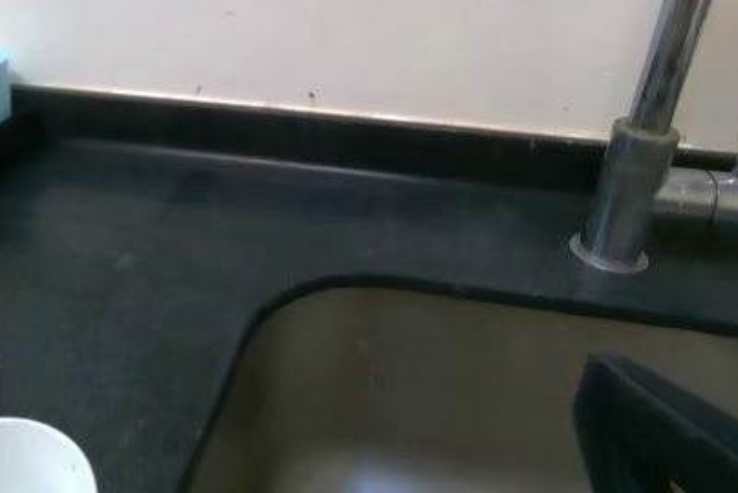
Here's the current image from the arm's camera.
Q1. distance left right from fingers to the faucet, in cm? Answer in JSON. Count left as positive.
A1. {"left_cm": -20.7}

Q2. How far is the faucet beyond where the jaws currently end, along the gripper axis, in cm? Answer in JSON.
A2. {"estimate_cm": 23.8}

